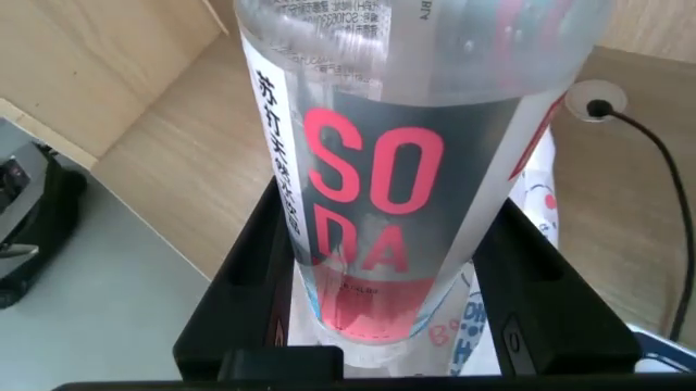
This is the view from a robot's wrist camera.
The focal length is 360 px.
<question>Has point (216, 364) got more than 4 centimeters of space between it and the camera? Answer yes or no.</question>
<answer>Yes.</answer>
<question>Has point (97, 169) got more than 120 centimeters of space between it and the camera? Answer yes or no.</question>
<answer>No.</answer>
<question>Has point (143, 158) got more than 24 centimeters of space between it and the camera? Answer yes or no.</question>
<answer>Yes.</answer>
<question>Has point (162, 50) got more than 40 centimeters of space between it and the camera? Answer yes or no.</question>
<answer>Yes.</answer>
